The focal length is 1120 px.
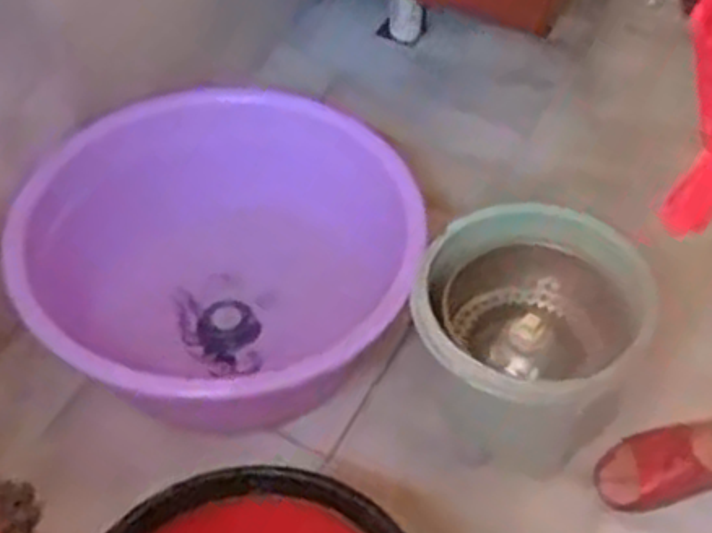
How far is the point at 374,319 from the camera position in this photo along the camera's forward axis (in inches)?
46.01

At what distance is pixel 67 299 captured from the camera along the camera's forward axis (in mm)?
1259

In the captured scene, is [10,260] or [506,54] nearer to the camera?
[10,260]

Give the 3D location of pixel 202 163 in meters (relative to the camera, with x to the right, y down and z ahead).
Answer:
(-0.188, -0.127, 1.379)

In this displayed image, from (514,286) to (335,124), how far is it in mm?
370

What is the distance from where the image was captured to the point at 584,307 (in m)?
1.182

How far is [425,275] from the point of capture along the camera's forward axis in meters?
1.182

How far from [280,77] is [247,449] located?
0.654 meters

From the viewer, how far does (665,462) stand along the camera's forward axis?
116.8 cm

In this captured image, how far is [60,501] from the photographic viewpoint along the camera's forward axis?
48.08 inches

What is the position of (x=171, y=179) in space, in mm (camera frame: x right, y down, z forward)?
(-221, -105, 1358)

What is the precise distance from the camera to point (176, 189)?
53.46 inches

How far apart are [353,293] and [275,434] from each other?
203mm

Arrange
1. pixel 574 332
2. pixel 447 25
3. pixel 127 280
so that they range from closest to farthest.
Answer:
pixel 574 332 < pixel 127 280 < pixel 447 25

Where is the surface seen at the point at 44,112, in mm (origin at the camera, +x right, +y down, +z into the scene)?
(-340, -169, 1242)

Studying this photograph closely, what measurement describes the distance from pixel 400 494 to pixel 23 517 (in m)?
0.395

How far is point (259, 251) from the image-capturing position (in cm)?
137.5

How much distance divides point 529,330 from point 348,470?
25.8cm

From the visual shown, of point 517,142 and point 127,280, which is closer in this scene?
point 127,280

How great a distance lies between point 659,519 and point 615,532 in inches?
2.26

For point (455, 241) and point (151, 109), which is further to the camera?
point (151, 109)

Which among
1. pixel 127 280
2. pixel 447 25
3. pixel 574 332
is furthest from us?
pixel 447 25

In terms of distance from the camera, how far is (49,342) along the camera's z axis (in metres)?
1.236
